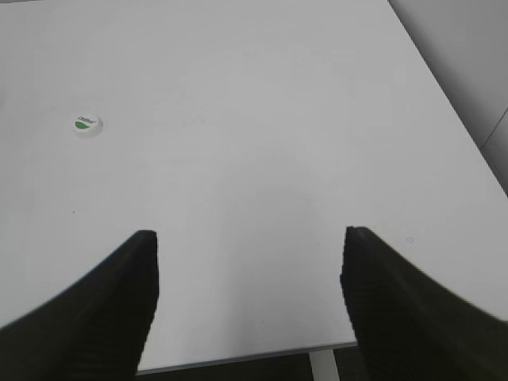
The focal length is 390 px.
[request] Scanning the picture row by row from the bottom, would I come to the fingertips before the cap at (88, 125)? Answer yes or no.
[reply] Yes
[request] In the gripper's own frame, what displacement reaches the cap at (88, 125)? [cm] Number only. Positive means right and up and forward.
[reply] [-19.0, -6.6, 36.0]
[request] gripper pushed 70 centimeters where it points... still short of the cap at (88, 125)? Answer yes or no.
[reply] No
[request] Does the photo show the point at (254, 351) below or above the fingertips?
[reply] Below
